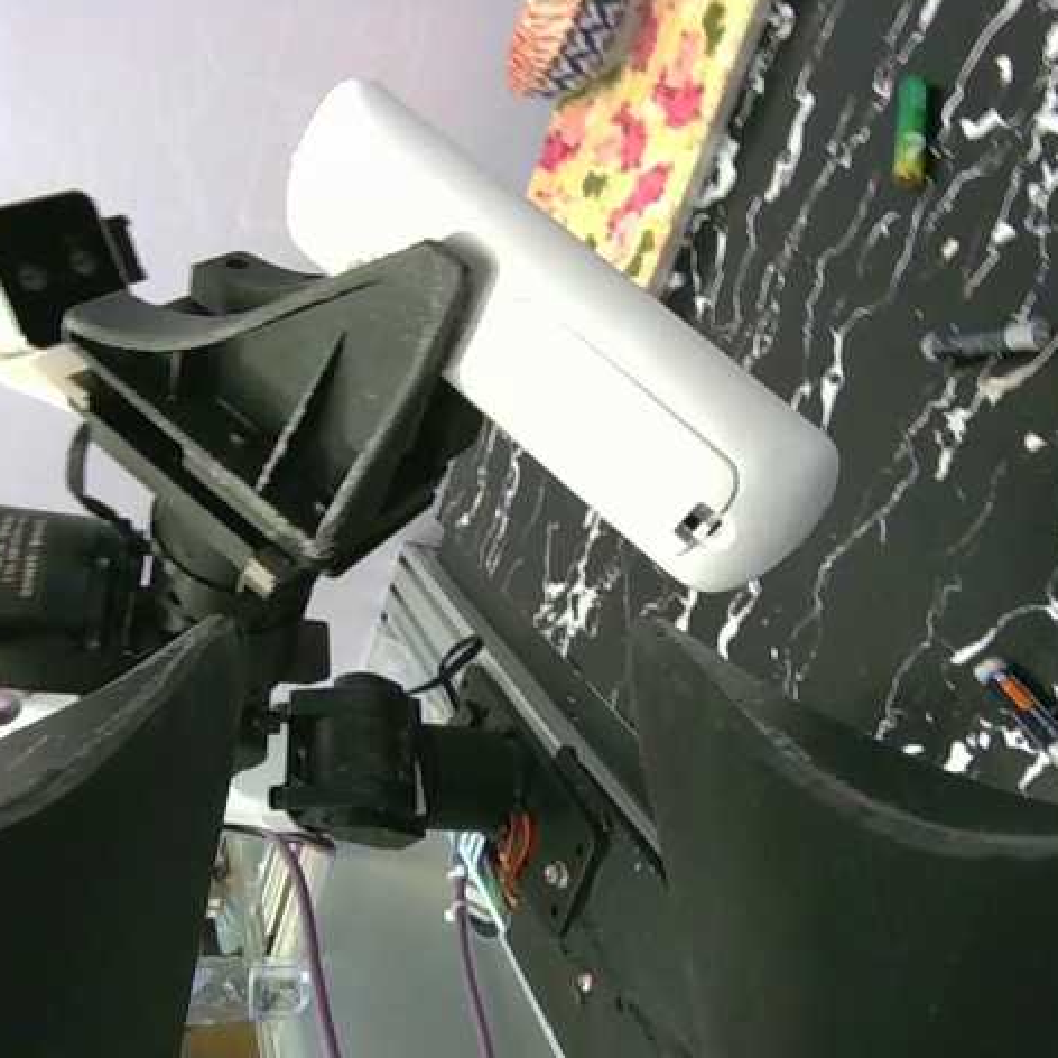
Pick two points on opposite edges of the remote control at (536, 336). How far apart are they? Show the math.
Actual size: about 14.1 cm
Edge pixels: (299, 148), (800, 545)
Size in pixels = sqrt((800 - 299)^2 + (545 - 148)^2) = 639 px
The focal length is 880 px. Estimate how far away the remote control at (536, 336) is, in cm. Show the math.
Distance = focal length * actual size / size in pixels = 880 * 14.1 / 639 = 19.4 cm
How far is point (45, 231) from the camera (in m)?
0.26
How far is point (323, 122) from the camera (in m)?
0.20
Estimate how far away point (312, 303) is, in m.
0.20
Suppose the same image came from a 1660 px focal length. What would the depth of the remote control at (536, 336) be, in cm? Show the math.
Distance = focal length * actual size / size in pixels = 1660 * 14.1 / 639 = 36.6 cm
